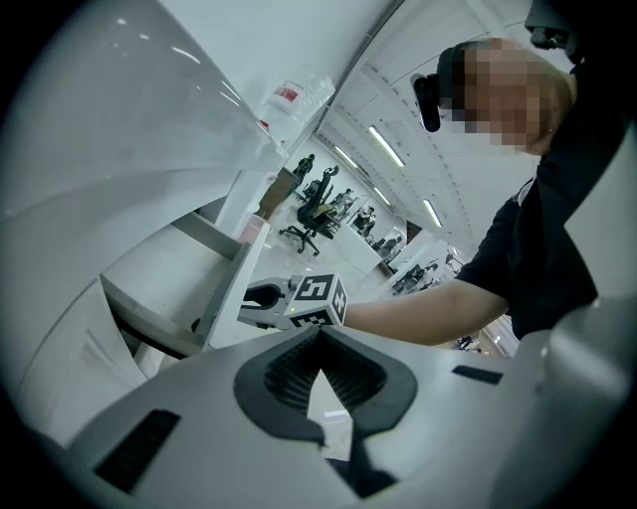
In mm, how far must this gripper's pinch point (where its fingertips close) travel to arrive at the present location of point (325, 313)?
78

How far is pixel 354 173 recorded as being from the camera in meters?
5.32

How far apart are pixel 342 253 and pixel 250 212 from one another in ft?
10.34

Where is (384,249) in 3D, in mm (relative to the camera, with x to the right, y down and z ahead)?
(2420, -189, 5308)

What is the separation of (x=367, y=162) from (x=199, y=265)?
20.050ft

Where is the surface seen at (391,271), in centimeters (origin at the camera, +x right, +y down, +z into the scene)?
(271.8, 66.9, 531.7)

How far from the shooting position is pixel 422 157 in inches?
104.08

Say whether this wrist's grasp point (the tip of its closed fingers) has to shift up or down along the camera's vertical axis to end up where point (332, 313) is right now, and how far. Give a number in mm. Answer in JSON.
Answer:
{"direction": "down", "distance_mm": 23}

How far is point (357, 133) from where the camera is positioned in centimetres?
339.2

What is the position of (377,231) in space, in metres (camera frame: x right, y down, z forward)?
(2.184, -0.861, 5.382)

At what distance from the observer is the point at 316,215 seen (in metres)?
2.01

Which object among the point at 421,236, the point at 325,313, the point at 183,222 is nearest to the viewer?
the point at 325,313

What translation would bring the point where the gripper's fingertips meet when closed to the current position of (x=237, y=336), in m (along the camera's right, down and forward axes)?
(-0.445, 0.389, 0.581)

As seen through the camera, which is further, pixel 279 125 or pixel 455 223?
pixel 455 223

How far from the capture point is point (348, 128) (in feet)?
11.97

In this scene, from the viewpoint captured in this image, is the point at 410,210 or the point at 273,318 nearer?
the point at 273,318

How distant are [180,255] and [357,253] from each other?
373.9 centimetres

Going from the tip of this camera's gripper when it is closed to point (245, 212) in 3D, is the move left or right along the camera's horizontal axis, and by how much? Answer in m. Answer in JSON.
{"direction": "left", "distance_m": 0.430}

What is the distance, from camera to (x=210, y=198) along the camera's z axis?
214 millimetres

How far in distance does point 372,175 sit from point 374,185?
0.39 meters

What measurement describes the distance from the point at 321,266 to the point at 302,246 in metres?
0.44

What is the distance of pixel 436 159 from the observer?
222.5cm

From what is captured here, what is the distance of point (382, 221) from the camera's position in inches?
211.85

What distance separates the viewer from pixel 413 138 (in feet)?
7.66

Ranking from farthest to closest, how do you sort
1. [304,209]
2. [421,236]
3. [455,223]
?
[421,236] → [455,223] → [304,209]

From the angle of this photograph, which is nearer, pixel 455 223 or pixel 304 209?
pixel 304 209

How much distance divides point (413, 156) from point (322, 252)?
10.313 ft
